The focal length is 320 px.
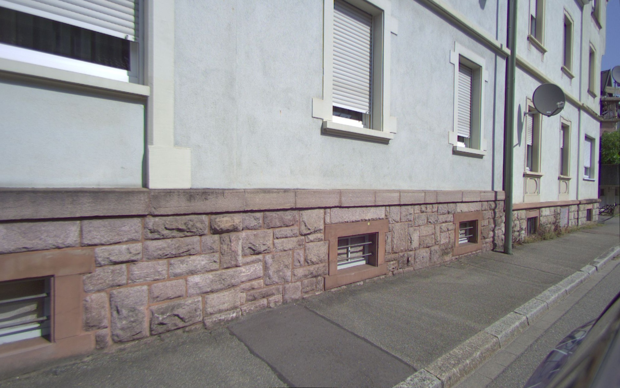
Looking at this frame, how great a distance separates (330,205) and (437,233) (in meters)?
2.67

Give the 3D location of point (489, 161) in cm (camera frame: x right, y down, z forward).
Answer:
(409, -61, 715)

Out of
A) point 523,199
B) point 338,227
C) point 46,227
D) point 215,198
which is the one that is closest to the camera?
point 46,227

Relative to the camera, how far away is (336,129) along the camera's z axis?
4116mm

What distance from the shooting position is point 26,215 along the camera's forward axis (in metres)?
2.19

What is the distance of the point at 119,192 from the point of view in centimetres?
253

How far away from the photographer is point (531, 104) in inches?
343

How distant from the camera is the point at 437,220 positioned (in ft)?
18.7

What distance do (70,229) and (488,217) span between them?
741 cm

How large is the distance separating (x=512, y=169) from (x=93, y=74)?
779cm

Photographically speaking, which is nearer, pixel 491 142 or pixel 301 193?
pixel 301 193

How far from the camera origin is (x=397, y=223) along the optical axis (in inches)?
195

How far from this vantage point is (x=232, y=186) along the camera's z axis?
3.23 meters

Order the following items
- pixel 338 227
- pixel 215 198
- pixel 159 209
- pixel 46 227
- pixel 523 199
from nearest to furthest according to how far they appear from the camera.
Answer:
pixel 46 227
pixel 159 209
pixel 215 198
pixel 338 227
pixel 523 199

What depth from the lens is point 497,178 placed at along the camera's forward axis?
7.35 metres

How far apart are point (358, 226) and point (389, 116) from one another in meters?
1.70

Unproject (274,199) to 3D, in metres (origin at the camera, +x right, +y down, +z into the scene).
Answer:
(-0.34, 0.09, 3.50)

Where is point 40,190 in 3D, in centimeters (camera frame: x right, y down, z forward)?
(-187, 0, 226)

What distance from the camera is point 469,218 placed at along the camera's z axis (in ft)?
21.3

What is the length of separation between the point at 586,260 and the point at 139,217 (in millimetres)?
8515

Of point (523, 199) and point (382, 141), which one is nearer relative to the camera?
point (382, 141)

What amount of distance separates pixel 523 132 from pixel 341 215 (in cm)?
695

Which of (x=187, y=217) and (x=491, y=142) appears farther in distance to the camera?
(x=491, y=142)
